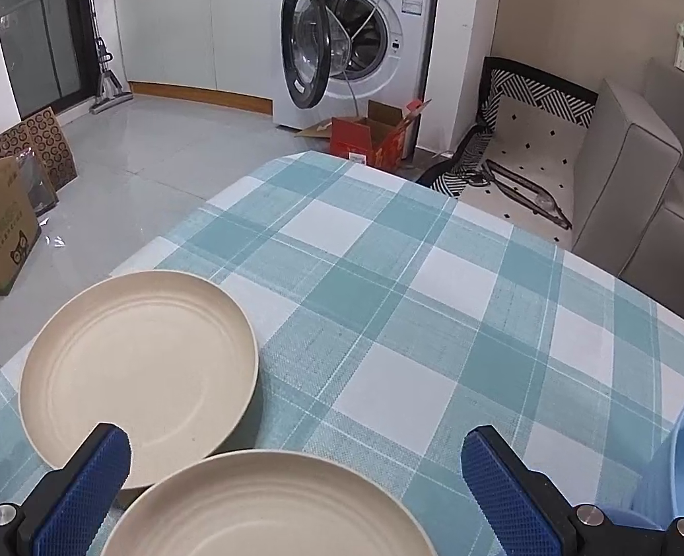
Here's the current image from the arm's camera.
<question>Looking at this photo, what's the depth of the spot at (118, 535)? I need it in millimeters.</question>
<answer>168mm</answer>
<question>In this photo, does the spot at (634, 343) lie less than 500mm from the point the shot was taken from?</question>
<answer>yes</answer>
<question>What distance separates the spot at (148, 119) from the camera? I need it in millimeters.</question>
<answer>1756mm</answer>
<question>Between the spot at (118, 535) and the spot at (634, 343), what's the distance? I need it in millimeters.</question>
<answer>492mm</answer>
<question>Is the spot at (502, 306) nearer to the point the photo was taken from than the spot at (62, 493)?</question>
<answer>no</answer>
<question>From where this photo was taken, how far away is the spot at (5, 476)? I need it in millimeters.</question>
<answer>196mm</answer>
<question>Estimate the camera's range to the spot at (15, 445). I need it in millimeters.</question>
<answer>216mm</answer>
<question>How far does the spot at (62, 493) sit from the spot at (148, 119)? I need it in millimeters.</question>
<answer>2099mm</answer>
